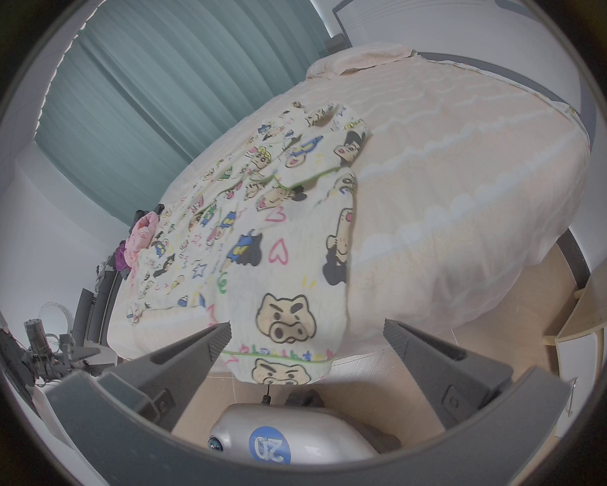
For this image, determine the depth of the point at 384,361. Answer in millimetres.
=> 365mm
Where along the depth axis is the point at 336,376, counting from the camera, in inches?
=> 15.7in
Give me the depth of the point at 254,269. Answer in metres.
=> 0.140m
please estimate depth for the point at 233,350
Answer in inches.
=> 4.8in
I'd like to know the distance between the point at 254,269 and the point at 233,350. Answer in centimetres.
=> 7.6cm
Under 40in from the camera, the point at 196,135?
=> No
